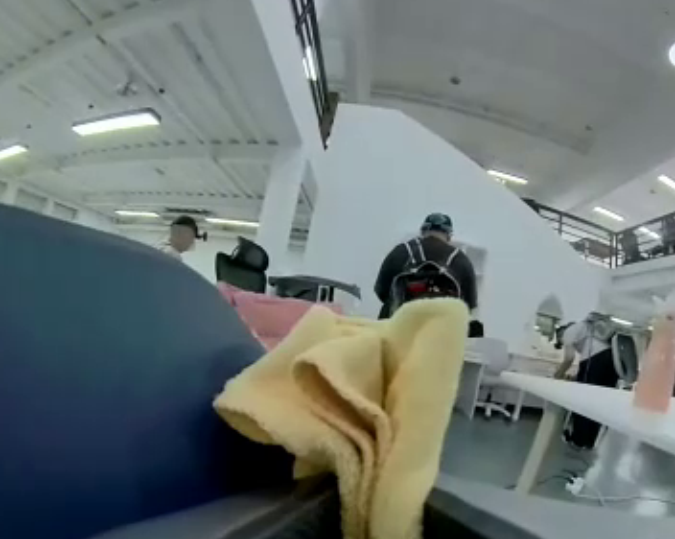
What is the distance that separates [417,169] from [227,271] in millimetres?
2885

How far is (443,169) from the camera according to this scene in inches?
142.38

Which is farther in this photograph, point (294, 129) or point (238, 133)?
point (238, 133)

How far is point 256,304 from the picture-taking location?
129.6 cm

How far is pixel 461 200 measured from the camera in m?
3.50

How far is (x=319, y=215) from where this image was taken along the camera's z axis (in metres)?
3.59

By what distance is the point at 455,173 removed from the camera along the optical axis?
141.80 inches

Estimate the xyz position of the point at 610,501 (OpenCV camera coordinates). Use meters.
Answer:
(1.644, 1.322, 0.919)

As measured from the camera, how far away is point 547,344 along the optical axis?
9.972 ft

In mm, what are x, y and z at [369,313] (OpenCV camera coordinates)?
(351, 489, 3202)

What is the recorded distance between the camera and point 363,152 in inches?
147.45

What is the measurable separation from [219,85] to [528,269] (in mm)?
3963

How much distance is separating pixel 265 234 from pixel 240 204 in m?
2.80

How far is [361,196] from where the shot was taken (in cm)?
357.0

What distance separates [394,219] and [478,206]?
113.5cm

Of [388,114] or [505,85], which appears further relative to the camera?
[505,85]

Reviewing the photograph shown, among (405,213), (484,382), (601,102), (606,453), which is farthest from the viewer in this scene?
(601,102)
